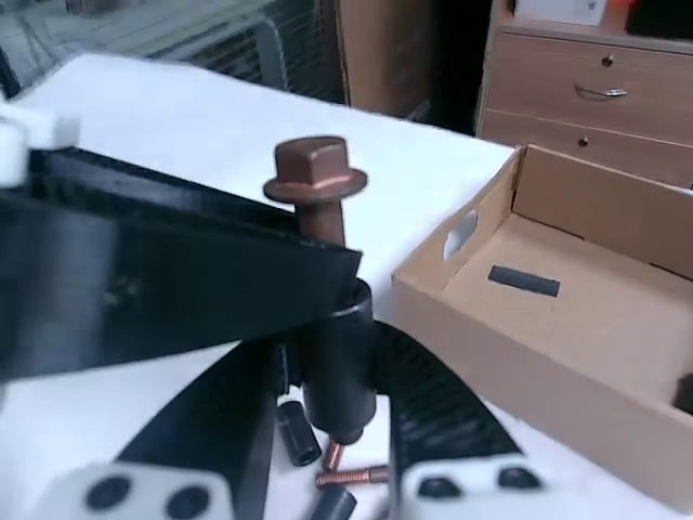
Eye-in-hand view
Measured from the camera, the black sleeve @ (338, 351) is 0.118 m away.
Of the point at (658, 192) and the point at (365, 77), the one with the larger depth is the point at (365, 77).
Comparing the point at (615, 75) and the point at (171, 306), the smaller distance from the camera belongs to the point at (171, 306).
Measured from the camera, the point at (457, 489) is 0.076 m away.
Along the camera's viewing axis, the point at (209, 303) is 0.077 m out.
